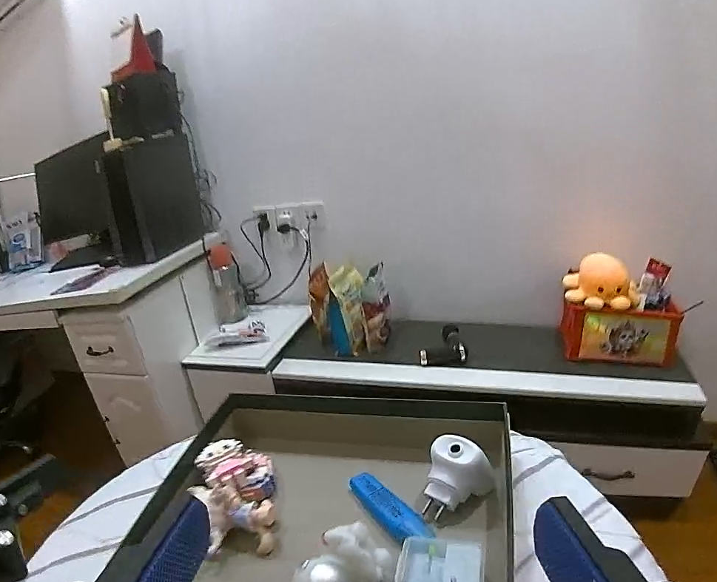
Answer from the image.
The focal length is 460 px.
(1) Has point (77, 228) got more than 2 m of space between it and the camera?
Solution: nope
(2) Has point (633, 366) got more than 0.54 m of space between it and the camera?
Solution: yep
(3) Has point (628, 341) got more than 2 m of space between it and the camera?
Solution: nope
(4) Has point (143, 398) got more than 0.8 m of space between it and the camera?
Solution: yep
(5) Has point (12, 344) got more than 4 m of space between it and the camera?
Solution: nope
